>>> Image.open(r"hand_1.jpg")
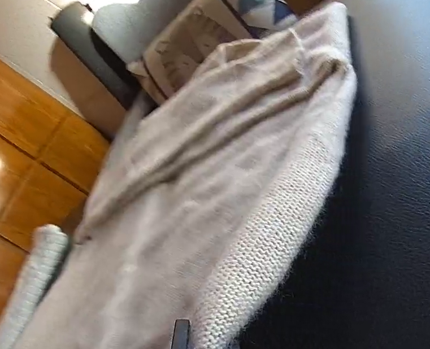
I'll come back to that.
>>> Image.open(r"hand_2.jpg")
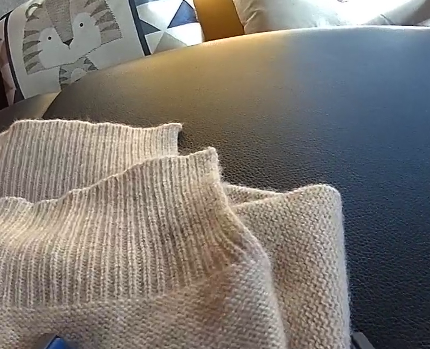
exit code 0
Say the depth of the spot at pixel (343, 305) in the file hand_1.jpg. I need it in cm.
14.7 cm
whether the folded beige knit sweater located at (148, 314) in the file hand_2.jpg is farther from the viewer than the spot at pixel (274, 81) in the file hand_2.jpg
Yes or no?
No
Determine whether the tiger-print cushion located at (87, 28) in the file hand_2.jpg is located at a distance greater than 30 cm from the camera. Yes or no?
Yes
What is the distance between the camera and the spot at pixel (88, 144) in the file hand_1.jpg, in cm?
161.6 cm
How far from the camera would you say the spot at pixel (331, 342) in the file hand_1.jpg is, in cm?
13.8 cm
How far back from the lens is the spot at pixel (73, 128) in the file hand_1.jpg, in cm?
159.2 cm
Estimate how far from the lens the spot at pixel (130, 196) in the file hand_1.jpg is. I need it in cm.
39.8 cm
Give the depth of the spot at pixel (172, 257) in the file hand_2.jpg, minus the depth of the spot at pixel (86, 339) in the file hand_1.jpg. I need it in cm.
-13.0 cm
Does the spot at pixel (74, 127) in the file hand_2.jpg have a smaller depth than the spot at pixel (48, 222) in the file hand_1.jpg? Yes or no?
Yes
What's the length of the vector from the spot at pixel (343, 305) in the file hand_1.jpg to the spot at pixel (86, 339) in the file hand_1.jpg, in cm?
21.4 cm
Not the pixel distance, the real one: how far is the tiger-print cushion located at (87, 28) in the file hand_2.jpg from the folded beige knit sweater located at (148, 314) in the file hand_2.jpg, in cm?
73.1 cm
